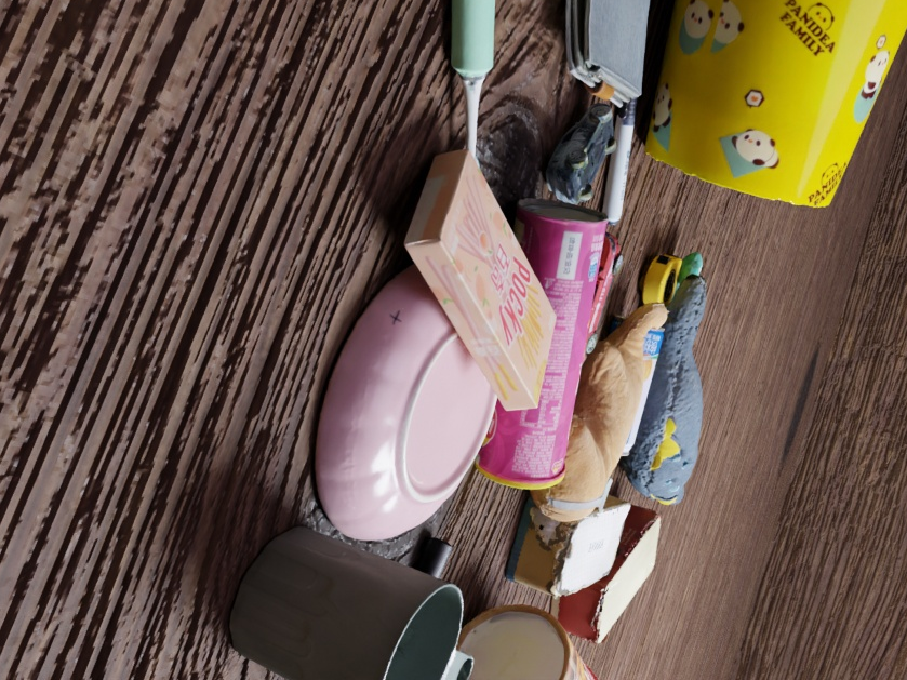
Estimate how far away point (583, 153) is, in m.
0.762
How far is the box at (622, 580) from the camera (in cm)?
111.3
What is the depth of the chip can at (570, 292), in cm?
75.3
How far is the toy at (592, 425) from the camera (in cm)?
90.7
